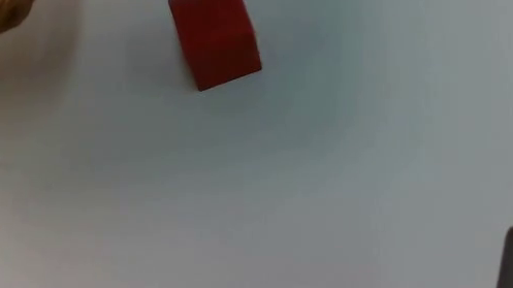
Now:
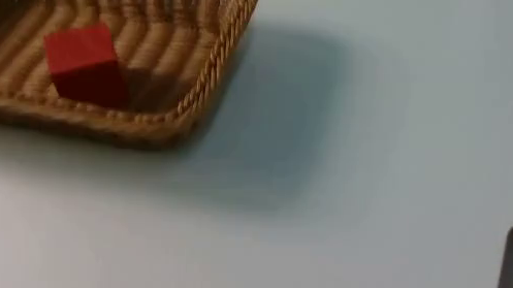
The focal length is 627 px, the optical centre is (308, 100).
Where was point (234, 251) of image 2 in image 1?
[172, 227]
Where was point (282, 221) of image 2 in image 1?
[216, 180]
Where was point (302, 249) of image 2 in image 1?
[245, 205]
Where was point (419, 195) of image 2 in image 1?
[354, 115]
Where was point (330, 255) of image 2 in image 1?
[275, 204]
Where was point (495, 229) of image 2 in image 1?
[438, 131]
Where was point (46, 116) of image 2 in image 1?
out of view
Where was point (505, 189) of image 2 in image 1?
[440, 85]
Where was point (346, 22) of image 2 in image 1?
out of view
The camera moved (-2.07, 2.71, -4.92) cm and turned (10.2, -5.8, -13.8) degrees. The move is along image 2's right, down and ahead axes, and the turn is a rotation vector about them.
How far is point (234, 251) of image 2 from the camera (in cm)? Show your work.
Same point in image 1: (172, 227)
Lens distortion: small
Without the rotation = (172, 227) rotated by (-10.2, 5.8, 13.8) degrees = (191, 314)
Disparity in y = 314 − 251 = 63 px
Pixels from centre = 314 − 100 = 214 px
Depth = (focal length × move down − pixels from centre × move ahead) / disparity = (627 × 2.71 − 214 × (-4.92)) / 63 = (1699.17 − (-1052.88)) / 63 = 2752.05 / 63 = 43.7 cm
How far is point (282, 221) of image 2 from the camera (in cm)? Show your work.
Same point in image 1: (216, 180)
Lens distortion: small
Without the rotation = (216, 180) rotated by (-10.2, 5.8, 13.8) degrees = (247, 277)
Disparity in y = 277 − 221 = 56 px
Pixels from centre = 277 − 100 = 177 px
Depth = (focal length × move down − pixels from centre × move ahead) / disparity = (627 × 2.71 − 177 × (-4.92)) / 56 = (1699.17 − (-870.84)) / 56 = 2570.01 / 56 = 45.9 cm
